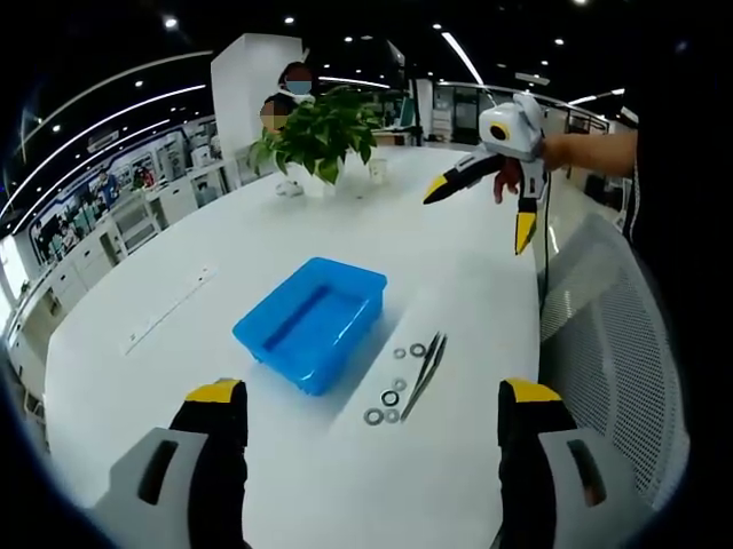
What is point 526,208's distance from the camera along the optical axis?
0.267 m

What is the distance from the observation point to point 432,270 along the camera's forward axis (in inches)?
15.53

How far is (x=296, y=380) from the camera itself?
197mm

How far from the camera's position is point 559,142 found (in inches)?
8.46

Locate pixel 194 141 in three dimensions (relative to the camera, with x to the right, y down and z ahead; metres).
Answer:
(-3.103, -2.353, 2.863)

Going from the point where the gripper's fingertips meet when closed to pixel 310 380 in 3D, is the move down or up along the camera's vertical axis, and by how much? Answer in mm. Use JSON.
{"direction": "down", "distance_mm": 36}

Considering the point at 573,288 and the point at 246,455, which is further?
the point at 573,288

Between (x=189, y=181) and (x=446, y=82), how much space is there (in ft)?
20.343

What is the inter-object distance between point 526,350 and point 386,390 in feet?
0.598

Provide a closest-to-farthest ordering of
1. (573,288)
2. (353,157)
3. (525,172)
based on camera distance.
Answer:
(525,172) < (573,288) < (353,157)

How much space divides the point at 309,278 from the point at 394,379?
0.610 feet

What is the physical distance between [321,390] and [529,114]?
1.267ft

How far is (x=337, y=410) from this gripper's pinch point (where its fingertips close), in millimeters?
135

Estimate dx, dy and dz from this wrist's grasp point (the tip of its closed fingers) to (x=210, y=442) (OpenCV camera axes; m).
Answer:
(-0.058, -0.003, -0.063)

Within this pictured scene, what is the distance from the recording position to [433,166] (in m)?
1.030

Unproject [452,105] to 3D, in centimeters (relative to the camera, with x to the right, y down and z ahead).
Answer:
(210.7, -445.5, 492.3)

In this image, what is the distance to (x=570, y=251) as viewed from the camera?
301 mm

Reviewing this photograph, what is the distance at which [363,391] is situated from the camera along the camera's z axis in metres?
0.235

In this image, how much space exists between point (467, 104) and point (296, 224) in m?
6.562

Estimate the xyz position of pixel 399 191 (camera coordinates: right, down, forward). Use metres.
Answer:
(0.085, -0.267, 0.728)

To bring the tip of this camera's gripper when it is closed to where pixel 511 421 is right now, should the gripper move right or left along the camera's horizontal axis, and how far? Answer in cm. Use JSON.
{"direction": "right", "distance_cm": 5.0}

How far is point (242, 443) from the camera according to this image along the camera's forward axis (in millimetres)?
67

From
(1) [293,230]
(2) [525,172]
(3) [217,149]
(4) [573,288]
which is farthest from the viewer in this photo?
(3) [217,149]

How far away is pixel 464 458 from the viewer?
0.543 feet

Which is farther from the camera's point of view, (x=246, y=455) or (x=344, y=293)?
(x=344, y=293)

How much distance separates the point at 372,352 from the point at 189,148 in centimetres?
465.7

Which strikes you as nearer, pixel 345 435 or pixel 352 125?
pixel 345 435
